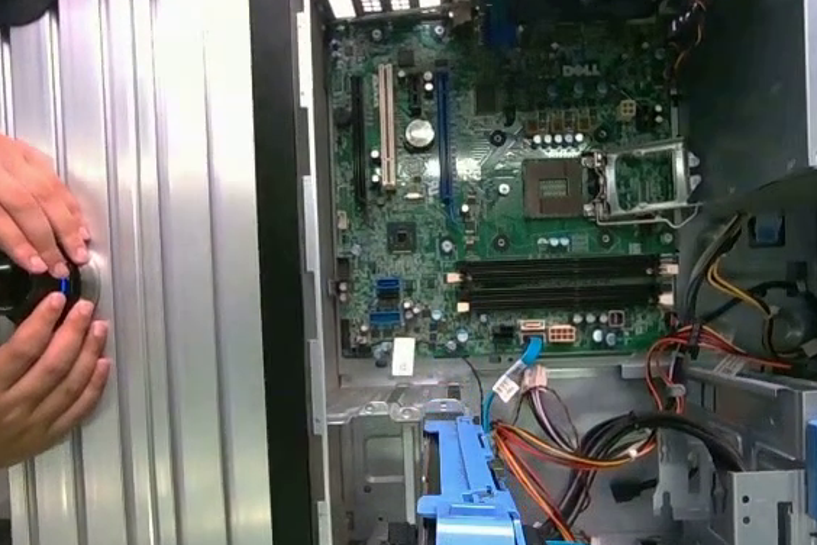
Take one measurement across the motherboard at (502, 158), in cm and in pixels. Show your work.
True size ≈ 23.3 cm
Edge pixels: (501, 25), (504, 352)
Apparent size = √((504 − 501)² + (352 − 25)²) = 327 px
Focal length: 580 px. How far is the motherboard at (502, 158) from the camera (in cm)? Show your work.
Depth = focal length × true size ÷ apparent size = 580 × 23.3 ÷ 327 = 41.3 cm
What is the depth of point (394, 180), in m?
0.404
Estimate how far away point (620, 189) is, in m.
0.410
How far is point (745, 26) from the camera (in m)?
0.317
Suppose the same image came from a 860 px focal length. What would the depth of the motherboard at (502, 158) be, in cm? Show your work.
Depth = focal length × true size ÷ apparent size = 860 × 23.3 ÷ 327 = 61.3 cm
